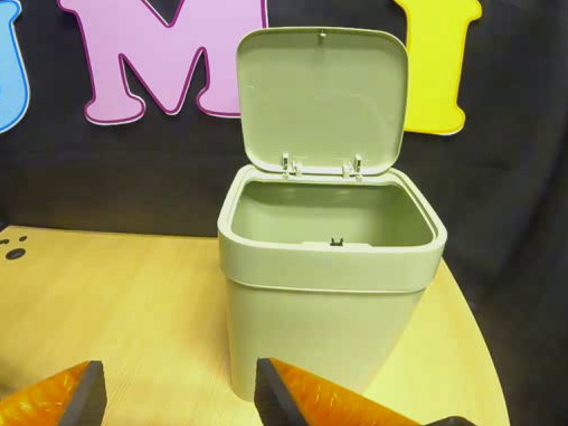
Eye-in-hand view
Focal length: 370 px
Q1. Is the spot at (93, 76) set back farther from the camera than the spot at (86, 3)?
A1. yes

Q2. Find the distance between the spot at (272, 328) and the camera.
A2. about 12.3 inches

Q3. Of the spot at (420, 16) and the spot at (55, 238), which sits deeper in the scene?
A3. the spot at (55, 238)

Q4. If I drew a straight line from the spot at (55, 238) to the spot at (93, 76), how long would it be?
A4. about 19.2 inches

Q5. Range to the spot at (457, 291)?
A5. about 24.1 inches

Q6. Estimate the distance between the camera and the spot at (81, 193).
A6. about 26.1 inches

